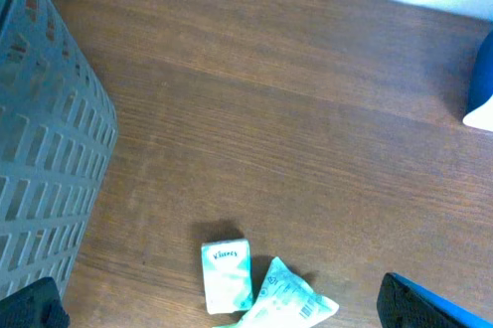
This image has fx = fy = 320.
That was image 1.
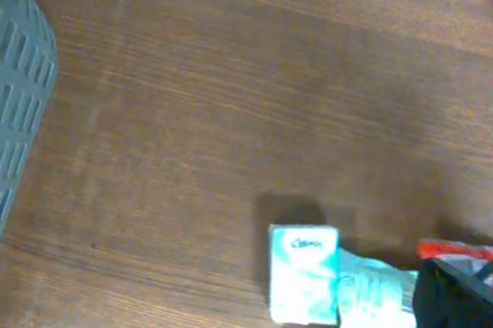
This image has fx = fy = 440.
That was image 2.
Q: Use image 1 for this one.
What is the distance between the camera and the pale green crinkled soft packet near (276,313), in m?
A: Approximately 0.351m.
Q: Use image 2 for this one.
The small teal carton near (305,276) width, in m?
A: Approximately 0.053m.
